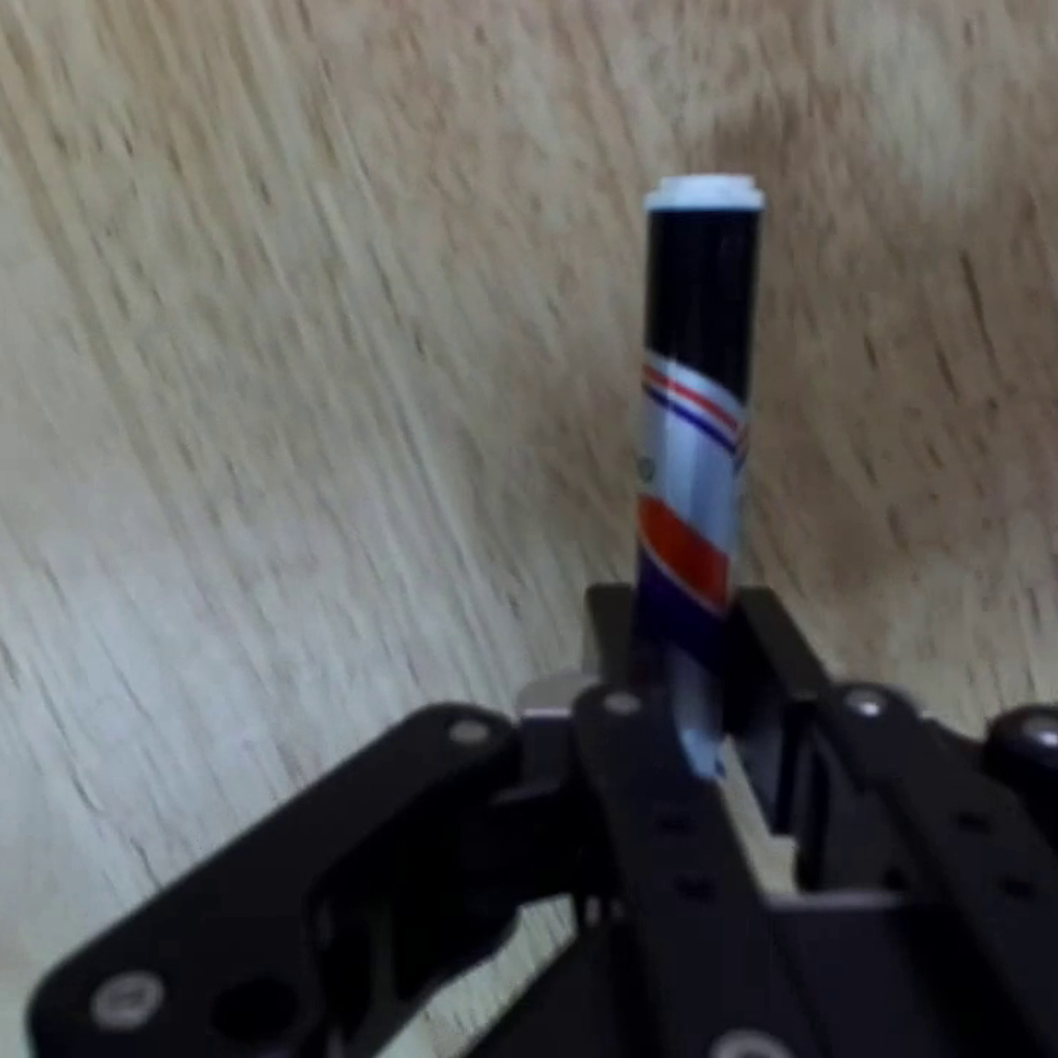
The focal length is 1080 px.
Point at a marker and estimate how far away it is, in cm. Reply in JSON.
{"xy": [700, 207], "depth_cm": 14.5}
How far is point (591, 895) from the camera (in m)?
0.113
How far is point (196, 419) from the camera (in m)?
0.205
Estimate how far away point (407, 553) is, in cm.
20.6
